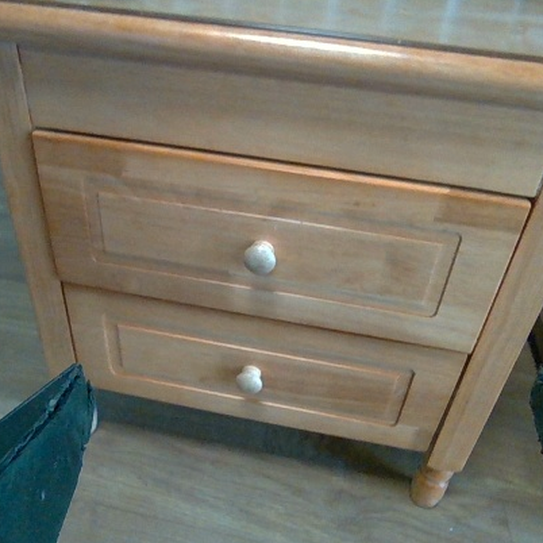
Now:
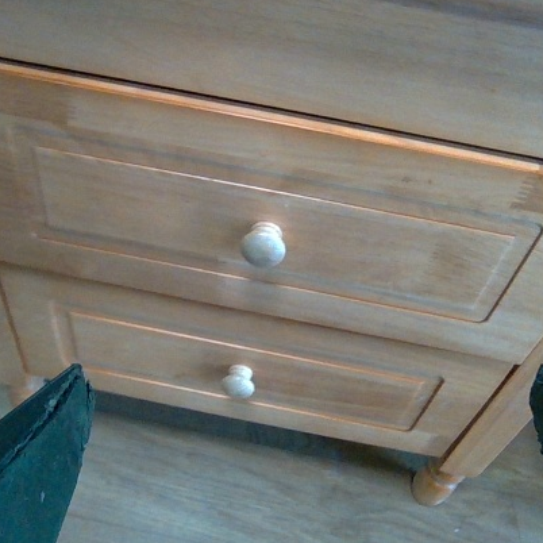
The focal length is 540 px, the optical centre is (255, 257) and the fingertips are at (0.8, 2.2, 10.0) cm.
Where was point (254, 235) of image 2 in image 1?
[252, 249]
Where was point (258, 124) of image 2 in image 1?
[251, 170]
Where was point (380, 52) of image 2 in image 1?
[327, 117]
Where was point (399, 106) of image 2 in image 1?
[344, 152]
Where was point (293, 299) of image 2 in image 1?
[287, 303]
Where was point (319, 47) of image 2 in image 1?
[287, 116]
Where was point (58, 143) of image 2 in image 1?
[115, 189]
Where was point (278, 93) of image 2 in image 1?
[264, 148]
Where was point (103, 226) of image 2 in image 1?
[144, 249]
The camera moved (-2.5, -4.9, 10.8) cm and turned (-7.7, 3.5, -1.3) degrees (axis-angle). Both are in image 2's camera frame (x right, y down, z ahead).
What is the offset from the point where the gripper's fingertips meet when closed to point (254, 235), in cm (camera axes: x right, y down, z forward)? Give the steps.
In image 1: (252, 249)
Lens distortion: small
Without the rotation = (252, 249) rotated by (7.7, -3.5, 1.3) degrees = (220, 175)
Shift in y = 175 - 235 = -60 px
Pixels from centre = 175 - 257 = -82 px
Depth = (focal length * move down - pixels from centre * move ahead) / shift = (540 * (-4.9) - (-82) * 10.8) / (-60) = (-2646 - (-885.6)) / (-60) = -1760.4 / (-60) = 29.3 cm
Right of the camera = (x - centre x) * depth / focal length = (254 - 255) * 29.3 / 540 = -0.1 cm
Down from the camera = (y - centre y) * depth / focal length = (235 - 257) * 29.3 / 540 = -1.2 cm
From the fingertips = (right, down, depth) - fingertips = (-0.1, -1.2, 29.3) - (0.8, 2.2, 10.0) = (-0.9, -3.4, 19.3) cm
Between the fingers? no
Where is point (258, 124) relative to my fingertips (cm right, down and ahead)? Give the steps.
In image 1: (251, 170)
Lens distortion: small
Without the rotation = (251, 170) rotated by (7.7, -3.5, 1.3) degrees = (220, 93)
Shift in x = 220 - 258 = -38 px
Pixels from centre = 220 - 255 = -35 px
Depth = (focal length * move right - pixels from centre * move ahead) / shift = (540 * (-2.5) - (-35) * 10.8) / (-38) = (-1350 - (-378)) / (-38) = -972 / (-38) = 25.6 cm
Right of the camera = (x - centre x) * depth / focal length = (258 - 255) * 25.6 / 540 = 0.1 cm
Down from the camera = (y - centre y) * depth / focal length = (124 - 257) * 25.6 / 540 = -6.3 cm
From the fingertips = (right, down, depth) - fingertips = (0.1, -6.3, 25.6) - (0.8, 2.2, 10.0) = (-0.7, -8.5, 15.6) cm
Between the fingers? no
